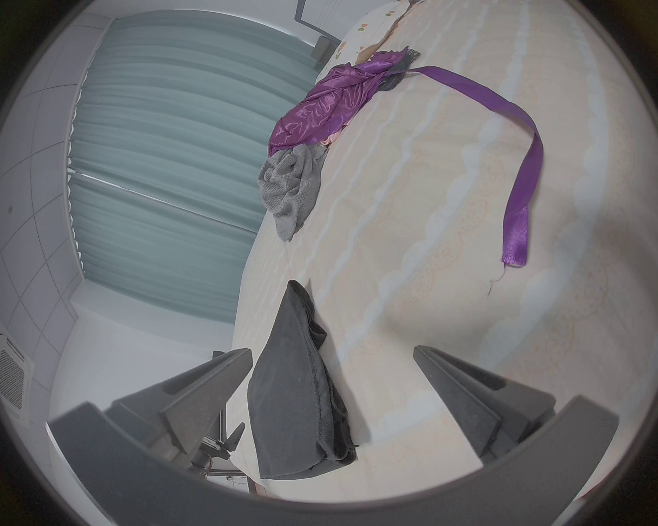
Let me know the depth of the spot at pixel <315, 149>. Tell me briefly.
Maybe 37.2 cm.

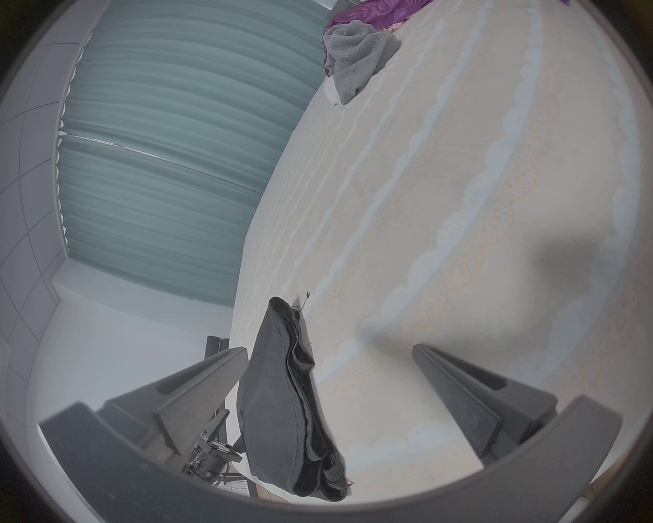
Let me know the depth of the spot at pixel <220, 192>. Tell me briefly.
Maybe 139.2 cm.

